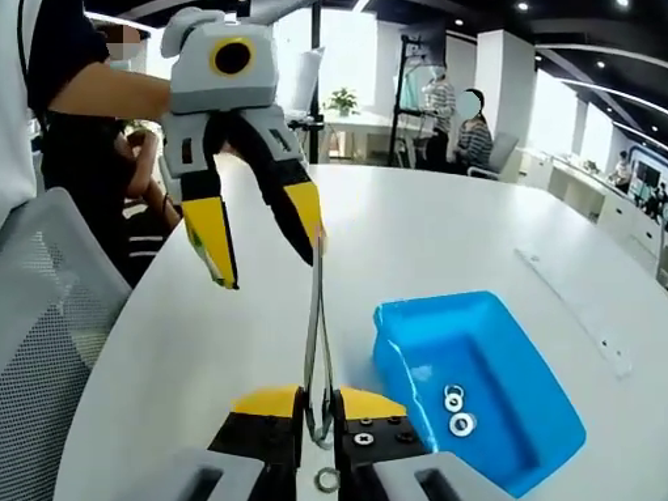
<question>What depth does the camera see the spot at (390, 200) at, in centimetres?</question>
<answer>54.1 cm, roughly.</answer>
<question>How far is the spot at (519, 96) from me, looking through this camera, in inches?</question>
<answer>Maybe 118.8 in.</answer>
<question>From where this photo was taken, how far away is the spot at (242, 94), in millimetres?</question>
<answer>Its depth is about 163 mm.</answer>
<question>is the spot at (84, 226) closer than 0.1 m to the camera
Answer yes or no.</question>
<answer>no</answer>
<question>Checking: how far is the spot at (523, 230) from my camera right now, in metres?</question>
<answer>Close to 0.484 m.</answer>
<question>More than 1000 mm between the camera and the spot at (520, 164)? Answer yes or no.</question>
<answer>yes</answer>
